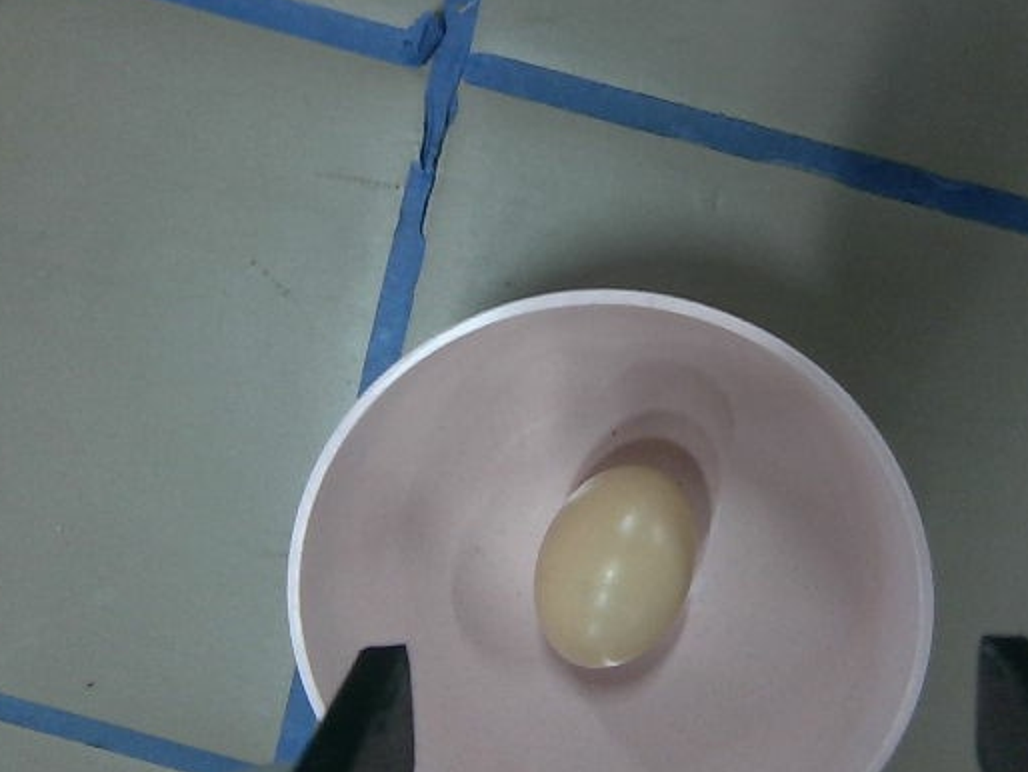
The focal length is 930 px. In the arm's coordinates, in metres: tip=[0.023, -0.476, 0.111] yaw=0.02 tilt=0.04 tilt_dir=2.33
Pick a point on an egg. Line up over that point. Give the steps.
Egg: at (617, 551)
Going straight down, the gripper lands at: (672, 518)
Error right in the picture ≈ -0.015 m
Error up in the picture ≈ -0.007 m
Picture right, in the arm's axes = (cos(yaw), sin(yaw)) = (cos(0.02), sin(0.02)) = (1.000, 0.020)
Picture up, in the arm's axes = (-sin(yaw), cos(yaw)) = (-0.020, 1.000)
Move = error right × picture right + error up × picture up = -0.015 × (1.000, 0.020) + (-0.007) × (-0.020, 1.000) = (-0.015, -0.007) m
New position = tip + move = (0.023, -0.476) + (-0.015, -0.007) = (0.008, -0.483) m
Distance to move = √((-0.015)² + (-0.007)²) = 0.017 m
Already lined up (within 0.02 m)? 0.017 < 0.02, so yes
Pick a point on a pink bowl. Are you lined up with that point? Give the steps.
Pink bowl: at (777, 699)
Going straight down, the gripper lands at: (672, 518)
Error right in the picture ≈ 0.028 m
Error up in the picture ≈ -0.050 m
Picture right, in the arm's axes = (cos(yaw), sin(yaw)) = (cos(0.02), sin(0.02)) = (1.000, 0.020)
Picture up, in the arm's axes = (-sin(yaw), cos(yaw)) = (-0.020, 1.000)
Move = error right × picture right + error up × picture up = 0.028 × (1.000, 0.020) + (-0.050) × (-0.020, 1.000) = (0.029, -0.049) m
New position = tip + move = (0.023, -0.476) + (0.029, -0.049) = (0.052, -0.525) m
Distance to move = √(0.029² + (-0.049)²) = 0.057 m
Lined up (within 0.02 m)? 0.057 ≥ 0.02, so no
